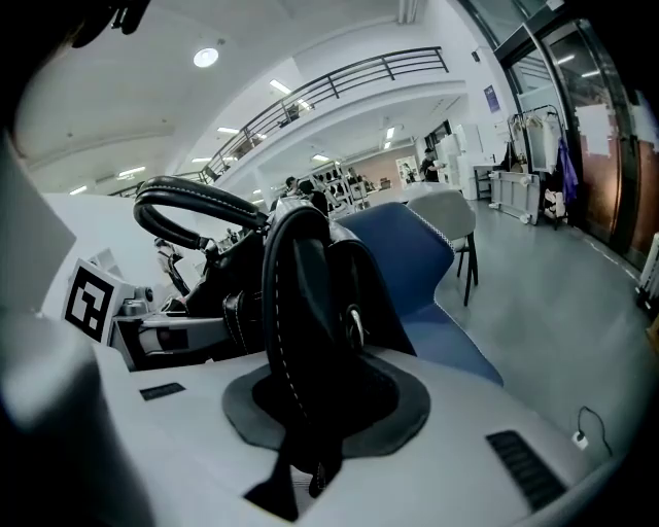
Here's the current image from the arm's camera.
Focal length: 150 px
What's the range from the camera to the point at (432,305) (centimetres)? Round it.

50 centimetres, roughly.

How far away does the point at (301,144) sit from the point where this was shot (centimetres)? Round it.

The depth is 325 centimetres.

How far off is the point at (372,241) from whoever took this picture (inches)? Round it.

Close to 18 inches.

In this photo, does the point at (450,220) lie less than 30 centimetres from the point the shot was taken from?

No.

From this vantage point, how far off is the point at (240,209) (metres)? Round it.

The depth is 0.12 metres.

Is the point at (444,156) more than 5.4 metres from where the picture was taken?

No.

